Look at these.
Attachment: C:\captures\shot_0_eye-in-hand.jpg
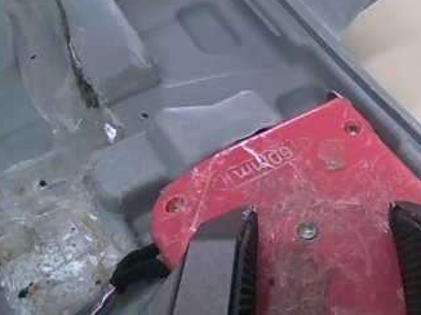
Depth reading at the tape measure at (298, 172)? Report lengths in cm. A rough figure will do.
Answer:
Approx. 11 centimeters.
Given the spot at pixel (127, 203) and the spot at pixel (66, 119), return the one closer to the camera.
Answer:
The spot at pixel (127, 203).
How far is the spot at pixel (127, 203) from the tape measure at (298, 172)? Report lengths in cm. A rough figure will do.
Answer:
Approx. 4 centimeters.
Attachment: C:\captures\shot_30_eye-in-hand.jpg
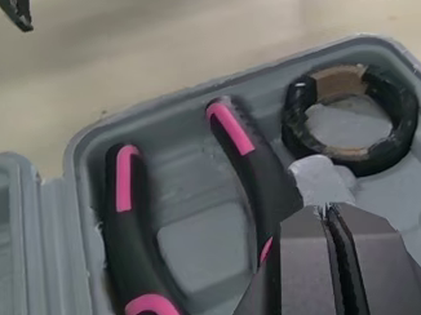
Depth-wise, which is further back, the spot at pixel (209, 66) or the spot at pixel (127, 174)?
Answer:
The spot at pixel (209, 66).
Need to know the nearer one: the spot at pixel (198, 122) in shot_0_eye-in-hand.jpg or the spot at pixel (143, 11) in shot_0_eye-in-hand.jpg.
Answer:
The spot at pixel (198, 122) in shot_0_eye-in-hand.jpg.
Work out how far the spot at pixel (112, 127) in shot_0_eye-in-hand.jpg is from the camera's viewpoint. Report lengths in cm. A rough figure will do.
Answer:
Approx. 14 centimeters.
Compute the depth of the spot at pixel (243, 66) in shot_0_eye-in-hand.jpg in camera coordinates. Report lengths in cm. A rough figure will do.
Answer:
Approx. 15 centimeters.
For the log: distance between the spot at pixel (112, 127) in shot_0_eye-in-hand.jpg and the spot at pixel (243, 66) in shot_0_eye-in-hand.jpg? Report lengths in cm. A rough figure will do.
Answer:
Approx. 4 centimeters.
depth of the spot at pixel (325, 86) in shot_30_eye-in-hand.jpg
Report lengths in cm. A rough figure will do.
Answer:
Approx. 17 centimeters.
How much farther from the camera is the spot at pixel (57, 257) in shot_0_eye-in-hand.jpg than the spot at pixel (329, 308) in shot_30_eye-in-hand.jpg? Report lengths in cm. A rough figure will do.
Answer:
5 centimeters.
